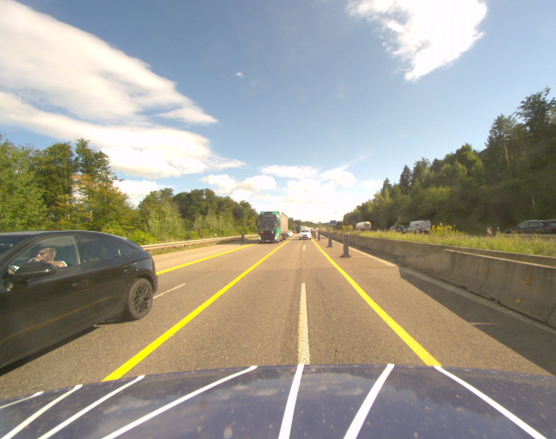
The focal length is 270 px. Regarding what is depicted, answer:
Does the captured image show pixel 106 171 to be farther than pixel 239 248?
Yes

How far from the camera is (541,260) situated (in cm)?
526

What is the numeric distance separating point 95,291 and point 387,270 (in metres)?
8.85

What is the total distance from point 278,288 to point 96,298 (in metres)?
4.45

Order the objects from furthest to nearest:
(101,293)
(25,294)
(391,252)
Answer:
(391,252) > (101,293) > (25,294)

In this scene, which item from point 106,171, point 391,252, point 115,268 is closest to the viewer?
point 115,268

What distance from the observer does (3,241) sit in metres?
19.1

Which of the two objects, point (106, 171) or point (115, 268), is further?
point (106, 171)

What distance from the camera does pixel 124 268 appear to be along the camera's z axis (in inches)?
186

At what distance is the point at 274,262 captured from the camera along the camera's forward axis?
44.2 ft

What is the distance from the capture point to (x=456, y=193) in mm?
44944

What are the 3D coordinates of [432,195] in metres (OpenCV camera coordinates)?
(34.37, -5.23, 55.77)

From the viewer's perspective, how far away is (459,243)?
8590 millimetres

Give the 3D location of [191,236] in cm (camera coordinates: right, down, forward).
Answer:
(-1478, 304, 4792)

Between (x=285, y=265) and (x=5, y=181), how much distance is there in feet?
73.0

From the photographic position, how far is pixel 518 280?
14.0ft

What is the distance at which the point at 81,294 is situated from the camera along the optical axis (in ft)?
12.3

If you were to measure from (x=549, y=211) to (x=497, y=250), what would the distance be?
107ft

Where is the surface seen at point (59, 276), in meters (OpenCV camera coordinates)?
(-2.79, 0.75, 3.70)

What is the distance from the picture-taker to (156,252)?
20.5m

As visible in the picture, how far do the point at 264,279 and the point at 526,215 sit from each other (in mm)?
37521

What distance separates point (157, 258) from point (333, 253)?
37.2 ft
